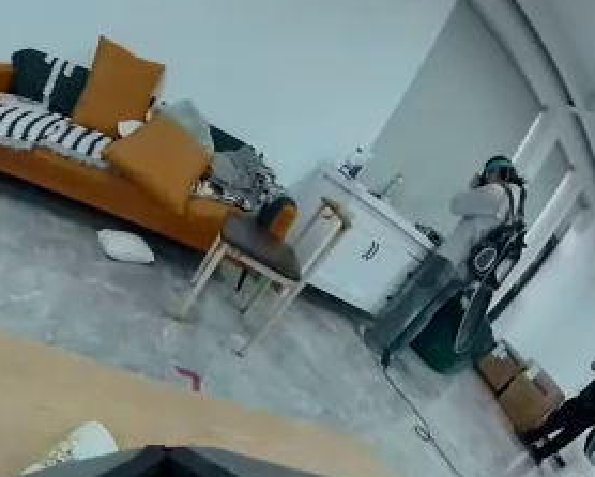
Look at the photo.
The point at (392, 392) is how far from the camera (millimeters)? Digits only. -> 1954
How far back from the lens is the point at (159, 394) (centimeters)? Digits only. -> 33.6
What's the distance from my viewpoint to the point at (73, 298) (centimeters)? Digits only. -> 89.8
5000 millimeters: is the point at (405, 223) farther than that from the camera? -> nope
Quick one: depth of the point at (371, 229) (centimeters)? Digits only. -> 206.0
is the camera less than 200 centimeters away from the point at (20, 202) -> yep
